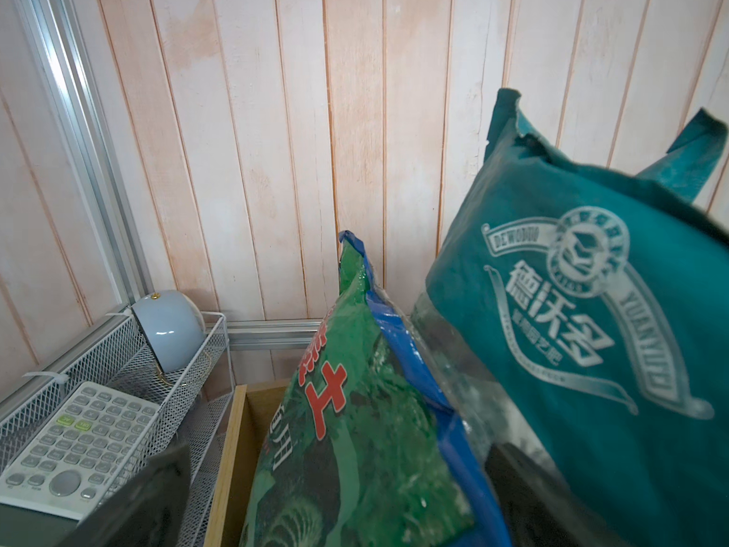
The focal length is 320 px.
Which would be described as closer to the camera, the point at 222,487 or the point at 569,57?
the point at 222,487

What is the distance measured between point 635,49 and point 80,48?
1.985ft

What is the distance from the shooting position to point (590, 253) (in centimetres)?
9.4

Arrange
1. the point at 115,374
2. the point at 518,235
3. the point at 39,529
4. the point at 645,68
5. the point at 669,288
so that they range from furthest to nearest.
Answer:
the point at 645,68
the point at 115,374
the point at 39,529
the point at 518,235
the point at 669,288

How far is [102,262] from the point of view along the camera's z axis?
37.9 cm

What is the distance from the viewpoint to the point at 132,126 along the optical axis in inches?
14.15

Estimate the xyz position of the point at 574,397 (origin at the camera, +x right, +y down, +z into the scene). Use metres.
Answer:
(0.059, 0.033, 0.095)

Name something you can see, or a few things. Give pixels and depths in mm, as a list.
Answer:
- green fertilizer bag (358, 403): 128 mm

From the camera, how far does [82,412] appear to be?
10.36 inches

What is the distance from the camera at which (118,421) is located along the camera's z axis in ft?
0.897

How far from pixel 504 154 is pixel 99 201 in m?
0.439

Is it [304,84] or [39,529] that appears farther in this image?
[304,84]

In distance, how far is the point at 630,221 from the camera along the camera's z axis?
0.291 feet

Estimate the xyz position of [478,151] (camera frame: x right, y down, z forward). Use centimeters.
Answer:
(13.3, -13.5, 39.4)

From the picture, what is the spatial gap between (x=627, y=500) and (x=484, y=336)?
5.5 centimetres

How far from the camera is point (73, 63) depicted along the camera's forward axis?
0.318m

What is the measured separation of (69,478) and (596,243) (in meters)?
0.348

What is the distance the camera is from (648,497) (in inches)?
3.09
